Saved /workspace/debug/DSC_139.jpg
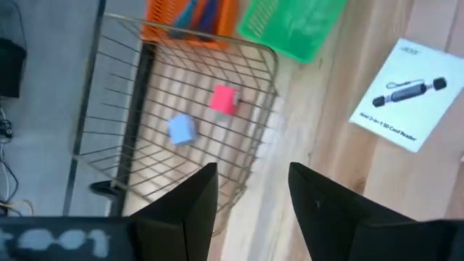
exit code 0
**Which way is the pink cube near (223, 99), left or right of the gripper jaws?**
Left

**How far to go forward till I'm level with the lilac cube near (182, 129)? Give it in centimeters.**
Roughly 27.2 centimeters

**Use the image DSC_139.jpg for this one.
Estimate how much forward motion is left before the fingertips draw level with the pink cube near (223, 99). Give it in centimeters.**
Roughly 25.6 centimeters

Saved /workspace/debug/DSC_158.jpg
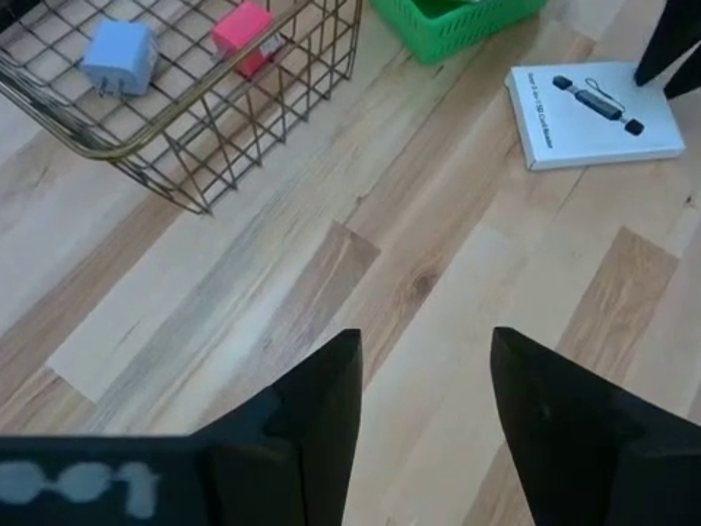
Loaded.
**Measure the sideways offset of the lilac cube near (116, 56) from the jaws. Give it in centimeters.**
20.7 centimeters left

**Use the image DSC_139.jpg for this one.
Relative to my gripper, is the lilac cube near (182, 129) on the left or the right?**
Left

